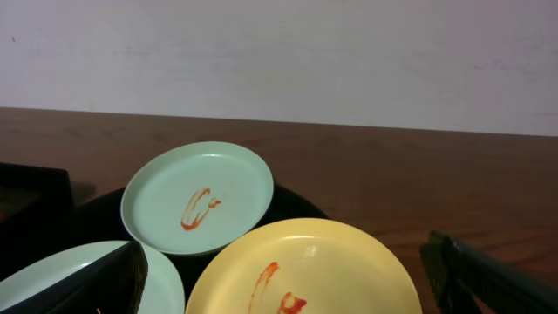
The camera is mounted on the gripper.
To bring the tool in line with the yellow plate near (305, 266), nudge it right.
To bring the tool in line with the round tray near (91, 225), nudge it left.
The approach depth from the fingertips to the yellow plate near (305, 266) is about 5.3 inches.
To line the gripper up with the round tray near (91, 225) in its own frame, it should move 8.8 inches left and 5.8 inches down.
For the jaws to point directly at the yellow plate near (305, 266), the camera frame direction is down.
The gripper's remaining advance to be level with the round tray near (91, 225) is 7.9 inches.
